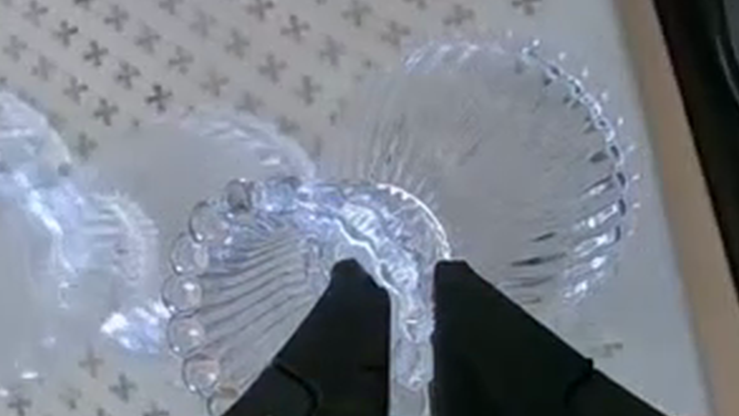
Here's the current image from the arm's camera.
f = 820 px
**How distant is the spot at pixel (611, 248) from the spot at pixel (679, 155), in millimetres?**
177

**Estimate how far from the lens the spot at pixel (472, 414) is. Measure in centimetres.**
7.3

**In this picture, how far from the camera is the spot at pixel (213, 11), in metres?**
0.203

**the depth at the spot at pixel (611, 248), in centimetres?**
16.3

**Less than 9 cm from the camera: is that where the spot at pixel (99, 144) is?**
no

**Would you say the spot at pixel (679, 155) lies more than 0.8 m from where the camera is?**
no

